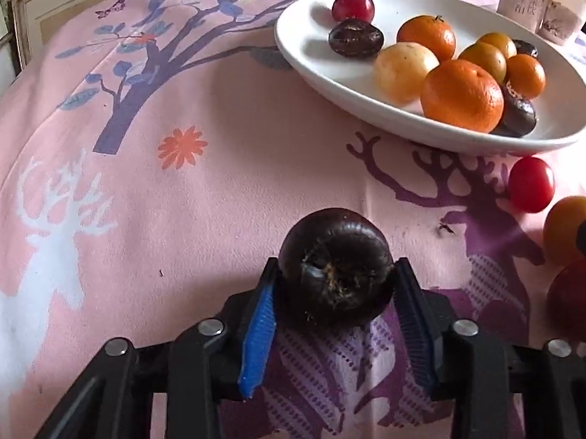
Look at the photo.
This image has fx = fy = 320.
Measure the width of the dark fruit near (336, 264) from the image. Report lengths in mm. Looks like 38 mm.
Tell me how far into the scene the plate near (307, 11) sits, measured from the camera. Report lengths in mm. I'd say 248 mm.
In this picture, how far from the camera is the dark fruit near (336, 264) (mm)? Maybe 104 mm.
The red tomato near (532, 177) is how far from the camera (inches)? It's roughly 5.7 in from the lens.
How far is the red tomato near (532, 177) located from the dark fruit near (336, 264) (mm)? Somewhere around 113 mm.
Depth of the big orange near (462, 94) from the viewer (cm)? Somewhere near 14.7 cm.
